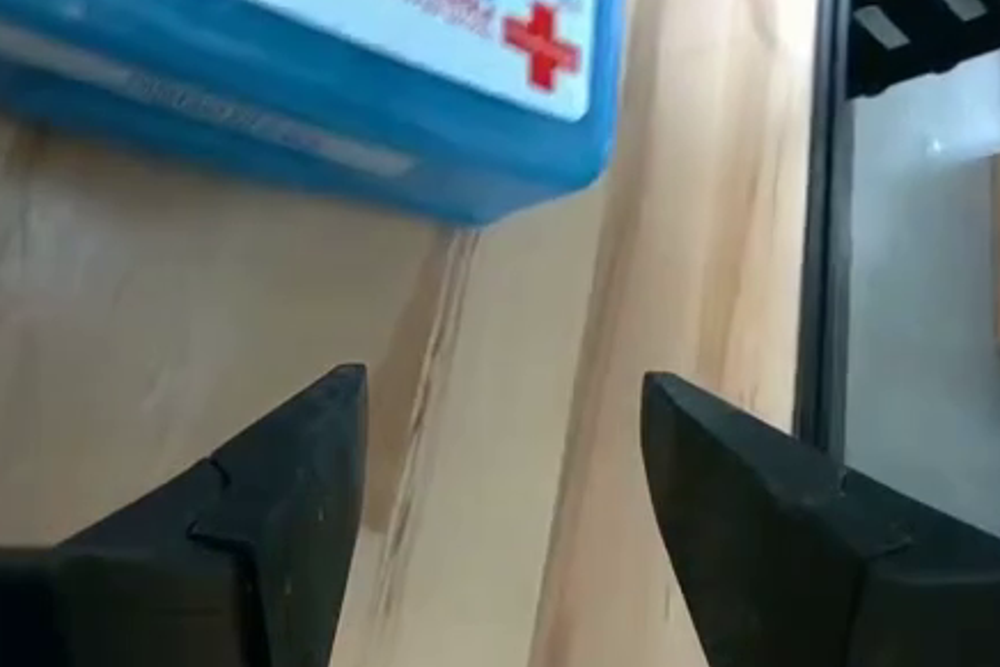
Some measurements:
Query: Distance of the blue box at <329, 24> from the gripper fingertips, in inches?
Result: 2.5 in
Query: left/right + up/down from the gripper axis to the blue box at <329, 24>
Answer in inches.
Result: left: 1.1 in / up: 2.1 in
